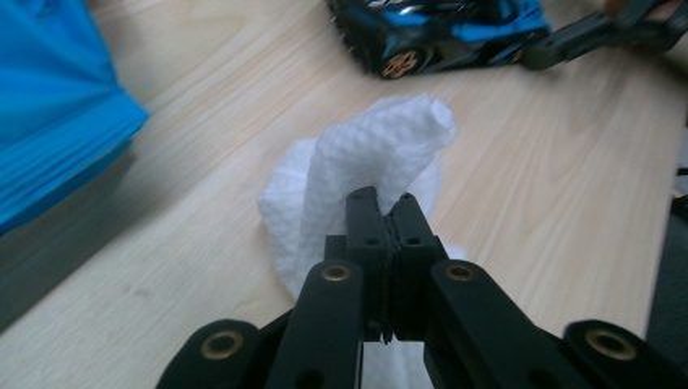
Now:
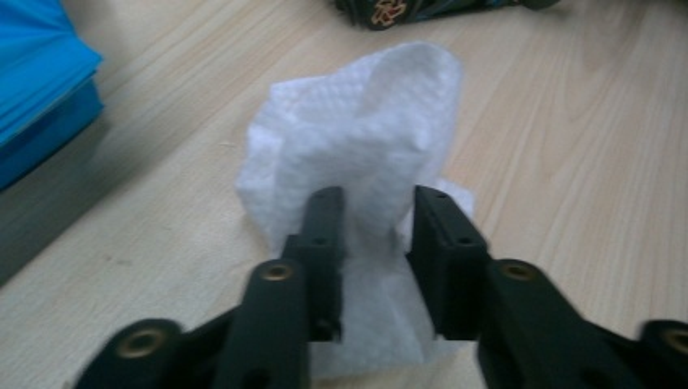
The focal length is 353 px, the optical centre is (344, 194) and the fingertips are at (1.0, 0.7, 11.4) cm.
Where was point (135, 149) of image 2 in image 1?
[159, 182]
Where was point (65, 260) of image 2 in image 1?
[87, 288]
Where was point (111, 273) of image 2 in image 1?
[129, 303]
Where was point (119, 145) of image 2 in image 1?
[143, 176]
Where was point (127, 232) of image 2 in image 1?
[147, 263]
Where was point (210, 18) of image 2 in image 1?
[234, 56]
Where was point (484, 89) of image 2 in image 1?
[479, 145]
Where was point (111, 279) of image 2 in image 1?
[129, 309]
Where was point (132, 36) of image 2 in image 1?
[160, 69]
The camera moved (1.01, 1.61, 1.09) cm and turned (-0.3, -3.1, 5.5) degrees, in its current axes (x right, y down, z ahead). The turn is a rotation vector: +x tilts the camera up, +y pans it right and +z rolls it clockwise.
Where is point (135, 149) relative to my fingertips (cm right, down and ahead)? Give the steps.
Same point in image 1: (159, 182)
Lens distortion: small
Corrected for the turn = (159, 182) rotated by (0.3, 3.1, -5.5) degrees = (182, 197)
Shift in y = 197 - 149 = 48 px
Pixels from centre = 197 - 194 = 3 px
Depth = (focal length × move down - pixels from centre × move ahead) / shift = (353 × 1.61 - 3 × 1.09) / 48 = (568.33 - 3.27) / 48 = 565.06 / 48 = 11.8 cm
Right of the camera = (x - centre x) × depth / focal length = (135 - 344) × 11.8 / 353 = -7.0 cm
Down from the camera = (y - centre y) × depth / focal length = (149 - 194) × 11.8 / 353 = -1.5 cm
Offset = (right, down, depth) - fingertips = (-7.0, -1.5, 11.8) - (1.0, 0.7, 11.4) = (-8.0, -2.2, 0.4) cm
Between the fingers? no
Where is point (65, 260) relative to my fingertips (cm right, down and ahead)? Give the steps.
Same point in image 1: (87, 288)
Lens distortion: small
Corrected for the turn = (87, 288) rotated by (0.3, 3.1, -5.5) degrees = (125, 305)
Shift in x = 125 - 65 = 60 px
Pixels from centre = 125 - 344 = -219 px
Depth = (focal length × move right - pixels from centre × move ahead) / shift = (353 × 1.01 - (-219) × 1.09) / 60 = (356.53 - (-238.71)) / 60 = 595.24 / 60 = 9.9 cm
Right of the camera = (x - centre x) × depth / focal length = (65 - 344) × 9.9 / 353 = -7.8 cm
Down from the camera = (y - centre y) × depth / focal length = (260 - 194) × 9.9 / 353 = 1.9 cm
Offset = (right, down, depth) - fingertips = (-7.8, 1.9, 9.9) - (1.0, 0.7, 11.4) = (-8.8, 1.2, -1.5) cm
Between the fingers? no
